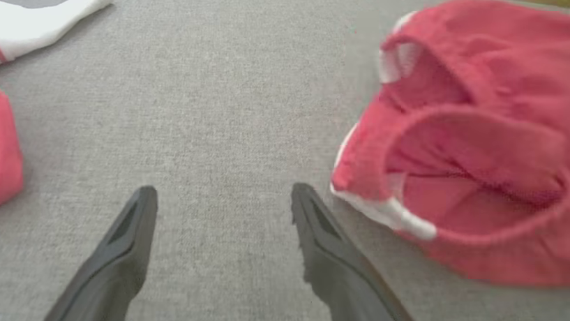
If I'm looking through this camera, how far away is pixel x=105, y=297? Use millimeters. No need to be exact.
=> 63 mm
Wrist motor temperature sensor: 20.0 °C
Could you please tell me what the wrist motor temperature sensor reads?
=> The wrist motor temperature sensor reads 20.0 °C.
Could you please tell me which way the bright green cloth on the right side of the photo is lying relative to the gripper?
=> The cloth on the right is actually red with white trim, not green, and it lies to the right of the gripper.
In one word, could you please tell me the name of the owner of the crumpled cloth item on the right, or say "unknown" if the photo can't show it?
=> Unknown
Say which is more distant from the camera: pixel x=130, y=109 or pixel x=430, y=202.
=> Pixel x=130, y=109
How far away from the viewer does the garment at x=509, y=129 sit? Use millimeters. No need to be exact.
=> 145 mm
Judging by depth only, is pixel x=504, y=112 nearer to the viewer than pixel x=414, y=225? True or false?
=> False
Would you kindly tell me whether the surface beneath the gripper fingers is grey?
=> Yes, the surface beneath the gripper fingers is grey.
